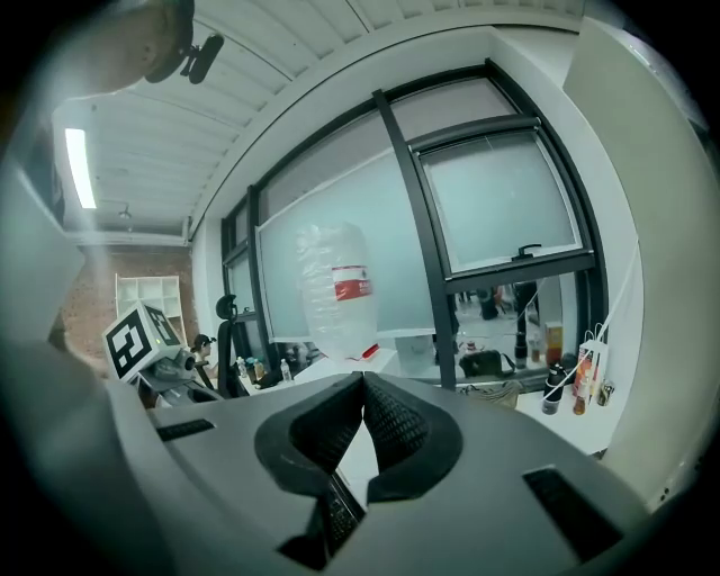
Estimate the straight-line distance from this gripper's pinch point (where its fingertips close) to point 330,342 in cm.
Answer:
42.8

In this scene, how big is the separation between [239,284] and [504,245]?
269.1cm

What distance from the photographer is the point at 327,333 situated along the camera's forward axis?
50.1cm

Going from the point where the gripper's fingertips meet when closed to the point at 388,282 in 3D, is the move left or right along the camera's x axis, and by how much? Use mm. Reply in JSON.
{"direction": "right", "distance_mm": 162}

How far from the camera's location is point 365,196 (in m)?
1.070

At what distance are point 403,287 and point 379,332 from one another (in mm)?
334

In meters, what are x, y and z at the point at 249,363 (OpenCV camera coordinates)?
(-1.270, 0.836, 1.593)

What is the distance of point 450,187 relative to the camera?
82.4 centimetres

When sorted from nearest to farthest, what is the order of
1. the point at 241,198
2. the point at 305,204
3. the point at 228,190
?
the point at 305,204, the point at 228,190, the point at 241,198

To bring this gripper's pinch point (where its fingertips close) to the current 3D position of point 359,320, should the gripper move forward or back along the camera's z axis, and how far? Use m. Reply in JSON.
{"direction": "forward", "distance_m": 0.415}

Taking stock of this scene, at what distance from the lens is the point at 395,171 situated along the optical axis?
958mm

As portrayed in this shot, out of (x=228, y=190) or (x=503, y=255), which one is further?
(x=228, y=190)

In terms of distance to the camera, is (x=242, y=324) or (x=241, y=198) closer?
(x=241, y=198)

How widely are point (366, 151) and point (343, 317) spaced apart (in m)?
1.243

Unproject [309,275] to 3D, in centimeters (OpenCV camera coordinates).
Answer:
(-16.2, -4.2, 50.0)

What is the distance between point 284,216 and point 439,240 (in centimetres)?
139.4

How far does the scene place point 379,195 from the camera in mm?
1021

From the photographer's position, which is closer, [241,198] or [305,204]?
[305,204]

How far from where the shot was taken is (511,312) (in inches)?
32.13

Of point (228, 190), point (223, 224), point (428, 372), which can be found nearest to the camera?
point (428, 372)

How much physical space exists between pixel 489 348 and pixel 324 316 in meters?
1.051

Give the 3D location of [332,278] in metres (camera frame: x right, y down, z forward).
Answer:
(-0.091, -0.030, 0.494)

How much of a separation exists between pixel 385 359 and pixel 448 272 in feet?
1.795

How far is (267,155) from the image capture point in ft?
4.396

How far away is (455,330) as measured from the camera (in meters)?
0.859

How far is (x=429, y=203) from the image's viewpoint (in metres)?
0.834

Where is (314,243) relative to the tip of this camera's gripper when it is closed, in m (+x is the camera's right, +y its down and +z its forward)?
(-0.138, -0.187, 0.377)
